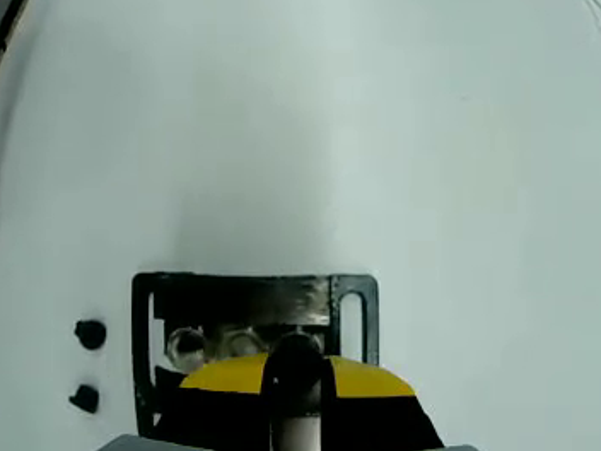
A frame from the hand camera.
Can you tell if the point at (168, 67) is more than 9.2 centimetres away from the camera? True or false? True.
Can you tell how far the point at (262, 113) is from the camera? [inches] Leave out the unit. 8.4
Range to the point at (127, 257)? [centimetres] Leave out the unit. 19.7
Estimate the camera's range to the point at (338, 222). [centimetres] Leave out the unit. 20.2
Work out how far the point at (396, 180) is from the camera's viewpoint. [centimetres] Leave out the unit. 20.7
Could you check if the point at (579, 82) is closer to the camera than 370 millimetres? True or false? True.
